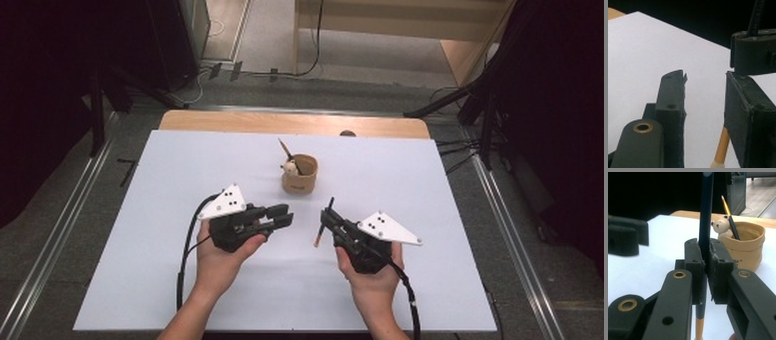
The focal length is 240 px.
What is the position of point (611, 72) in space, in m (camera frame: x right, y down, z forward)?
(-0.123, -0.018, 0.364)

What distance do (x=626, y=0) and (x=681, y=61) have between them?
112.7cm

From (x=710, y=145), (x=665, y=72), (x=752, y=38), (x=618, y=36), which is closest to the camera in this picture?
(x=752, y=38)

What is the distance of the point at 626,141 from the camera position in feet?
0.220

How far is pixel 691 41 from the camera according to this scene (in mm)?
520

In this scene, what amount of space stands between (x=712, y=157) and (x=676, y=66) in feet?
0.633

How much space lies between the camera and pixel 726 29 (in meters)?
1.193

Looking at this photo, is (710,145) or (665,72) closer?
(710,145)

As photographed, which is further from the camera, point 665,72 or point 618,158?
point 665,72

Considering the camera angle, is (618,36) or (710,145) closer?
(710,145)

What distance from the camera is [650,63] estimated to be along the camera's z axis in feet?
1.347

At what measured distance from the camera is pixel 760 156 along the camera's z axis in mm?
82

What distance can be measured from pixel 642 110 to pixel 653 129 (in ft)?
0.803

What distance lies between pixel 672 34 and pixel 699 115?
10.01 inches

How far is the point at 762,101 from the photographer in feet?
0.270

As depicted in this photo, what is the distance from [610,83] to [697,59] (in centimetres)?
18.2

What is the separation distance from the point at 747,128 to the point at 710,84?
12.61 inches

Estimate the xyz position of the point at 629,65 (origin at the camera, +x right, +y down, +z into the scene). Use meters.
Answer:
(-0.103, -0.030, 0.391)

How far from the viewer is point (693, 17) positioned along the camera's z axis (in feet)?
4.096

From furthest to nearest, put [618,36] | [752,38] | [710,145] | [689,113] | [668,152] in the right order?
[618,36], [689,113], [710,145], [752,38], [668,152]

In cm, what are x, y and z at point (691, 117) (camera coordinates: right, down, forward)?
(-0.1, 4.5, 32.2)

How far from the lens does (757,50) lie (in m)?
0.147

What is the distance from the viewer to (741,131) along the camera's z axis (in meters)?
0.085
